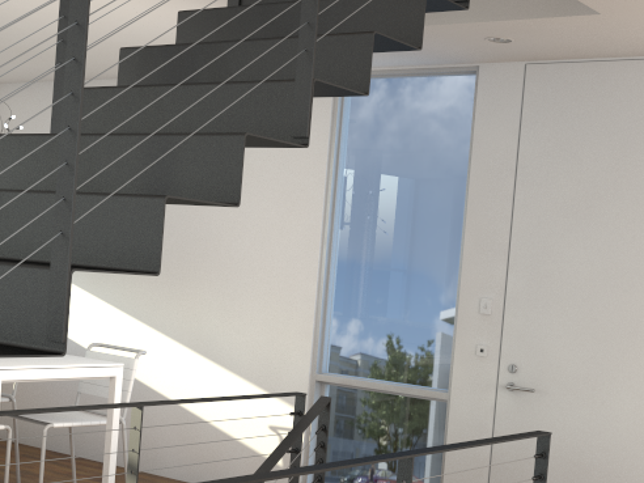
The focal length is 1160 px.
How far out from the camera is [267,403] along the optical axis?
5923 mm

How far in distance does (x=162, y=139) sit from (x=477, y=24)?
6.98 feet

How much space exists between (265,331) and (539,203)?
162cm

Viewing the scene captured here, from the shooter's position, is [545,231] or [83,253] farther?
[545,231]

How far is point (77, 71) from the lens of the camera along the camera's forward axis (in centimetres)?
224

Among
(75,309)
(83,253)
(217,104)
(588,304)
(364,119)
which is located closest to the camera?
(83,253)

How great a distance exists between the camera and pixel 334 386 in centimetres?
581

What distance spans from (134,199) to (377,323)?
328cm

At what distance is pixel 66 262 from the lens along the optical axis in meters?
2.22

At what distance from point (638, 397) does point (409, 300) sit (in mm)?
1222

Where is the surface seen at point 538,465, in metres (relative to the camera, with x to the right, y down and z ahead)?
(0.75, 0.77, 3.99)

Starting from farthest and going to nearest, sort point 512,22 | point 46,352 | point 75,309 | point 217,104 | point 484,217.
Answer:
point 75,309
point 484,217
point 512,22
point 217,104
point 46,352

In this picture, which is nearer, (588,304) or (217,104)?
(217,104)

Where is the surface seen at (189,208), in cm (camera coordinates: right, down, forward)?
(-72, -18, 632)

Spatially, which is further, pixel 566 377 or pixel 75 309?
pixel 75 309

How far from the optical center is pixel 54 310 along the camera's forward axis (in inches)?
87.9

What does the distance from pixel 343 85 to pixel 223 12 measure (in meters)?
0.75

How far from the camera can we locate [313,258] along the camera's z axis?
19.1ft

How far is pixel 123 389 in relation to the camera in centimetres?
527

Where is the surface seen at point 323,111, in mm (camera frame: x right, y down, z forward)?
(9, -644, 5844)

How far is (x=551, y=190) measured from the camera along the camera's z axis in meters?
5.11

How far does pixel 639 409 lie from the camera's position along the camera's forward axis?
15.8ft

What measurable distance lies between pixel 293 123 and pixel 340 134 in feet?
9.83
